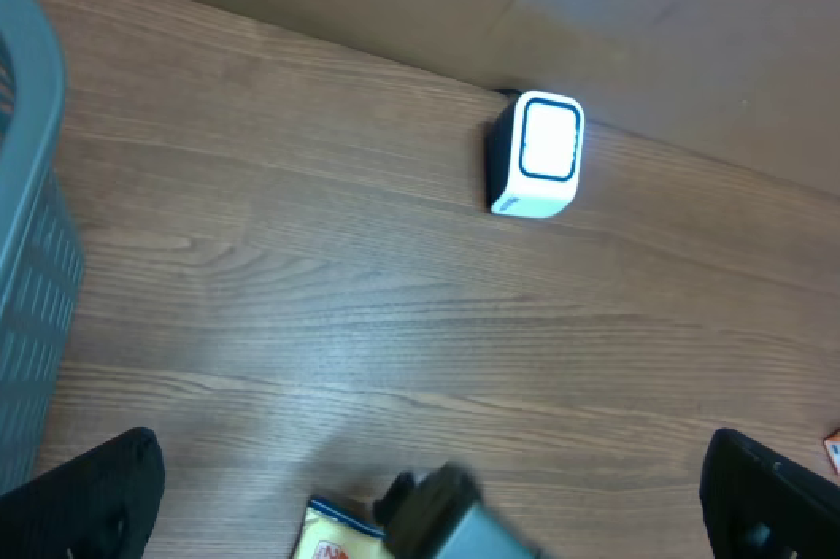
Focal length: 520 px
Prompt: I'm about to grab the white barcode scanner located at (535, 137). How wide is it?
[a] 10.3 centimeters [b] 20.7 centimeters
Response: a

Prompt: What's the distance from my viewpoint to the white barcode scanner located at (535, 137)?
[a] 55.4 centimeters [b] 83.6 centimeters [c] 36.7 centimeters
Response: a

